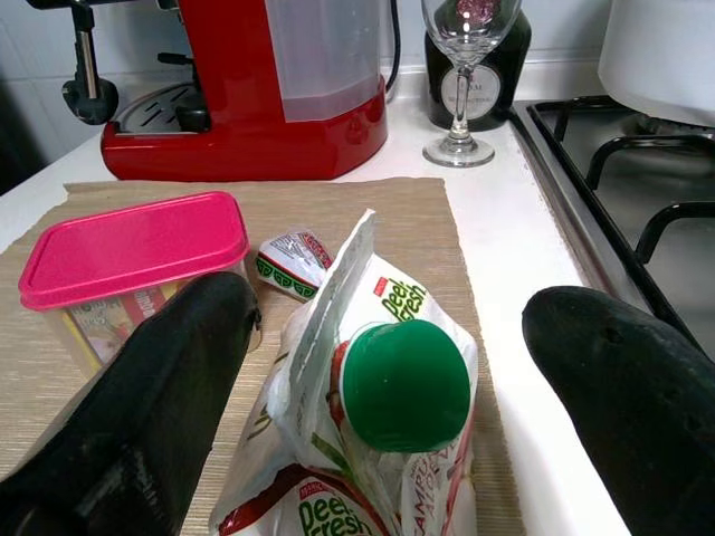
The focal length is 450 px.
Operator: Tell me if the green-capped bottle at [406, 382] is farther away than the small packet at [288, 262].
A: Yes B: No
Robot: B
Operator: For this photo, is the spot at pixel [420, 82] or the spot at pixel [230, 66] closer to the camera?
A: the spot at pixel [230, 66] B: the spot at pixel [420, 82]
Robot: A
Operator: Estimate how far from the lens the spot at pixel [387, 383] is.
A: 17 cm B: 8 cm C: 12 cm D: 25 cm
Robot: B
Operator: Guess how far the spot at pixel [335, 120] is from the lens.
A: 36 cm B: 81 cm C: 54 cm
Robot: A
Operator: I want to know how far the small packet at [288, 262] is from the spot at pixel [48, 407].
A: 20 cm B: 8 cm C: 5 cm D: 13 cm
Robot: D
Operator: I want to know how far the spot at pixel [48, 407] is from the camera.
A: 20 cm B: 37 cm
Robot: A
Operator: How far away from the viewer does the spot at pixel [354, 25] sit?
A: 35 cm B: 149 cm C: 72 cm D: 310 cm
Robot: A
Operator: Find the distance between the spot at pixel [420, 82] and the spot at pixel [387, 383].
A: 28 cm B: 16 cm C: 48 cm D: 83 cm
Robot: C
